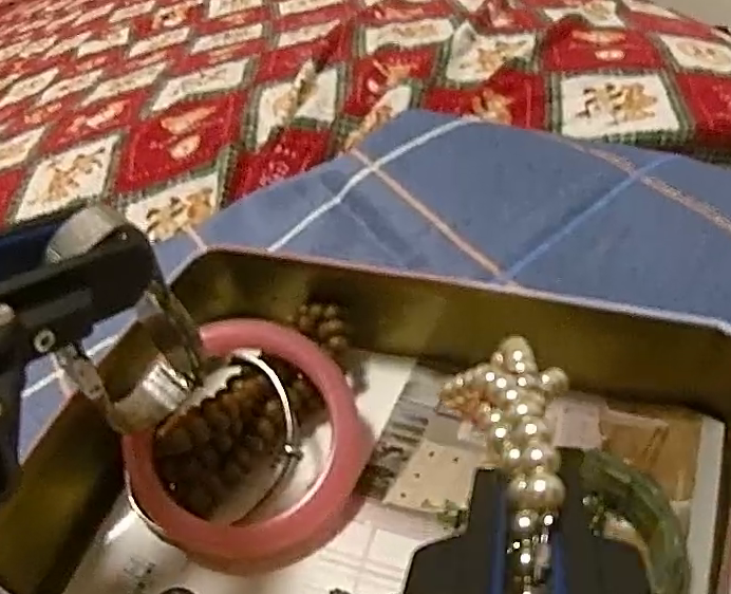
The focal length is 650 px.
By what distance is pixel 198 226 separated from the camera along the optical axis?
12.97 inches

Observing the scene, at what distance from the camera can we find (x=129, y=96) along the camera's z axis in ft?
1.704

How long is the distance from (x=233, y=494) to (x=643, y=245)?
191 millimetres

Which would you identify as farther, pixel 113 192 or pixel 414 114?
pixel 113 192

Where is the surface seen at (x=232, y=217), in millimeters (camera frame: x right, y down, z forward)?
(-69, -40, 325)

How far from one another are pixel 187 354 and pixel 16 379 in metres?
0.070

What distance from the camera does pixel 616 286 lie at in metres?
0.247

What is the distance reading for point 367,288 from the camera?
22.3cm

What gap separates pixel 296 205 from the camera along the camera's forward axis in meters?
0.315

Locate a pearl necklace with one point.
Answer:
(522, 414)

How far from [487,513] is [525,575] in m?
0.015

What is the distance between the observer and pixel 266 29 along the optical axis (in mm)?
659

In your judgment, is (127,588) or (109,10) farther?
(109,10)

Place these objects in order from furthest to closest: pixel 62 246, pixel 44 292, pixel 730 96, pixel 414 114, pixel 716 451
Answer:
pixel 730 96 → pixel 414 114 → pixel 716 451 → pixel 62 246 → pixel 44 292

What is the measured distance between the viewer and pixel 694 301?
0.233m

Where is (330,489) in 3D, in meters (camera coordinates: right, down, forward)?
(-0.012, 0.059, 0.194)

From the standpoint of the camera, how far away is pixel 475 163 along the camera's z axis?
0.304 metres

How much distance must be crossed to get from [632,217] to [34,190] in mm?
395
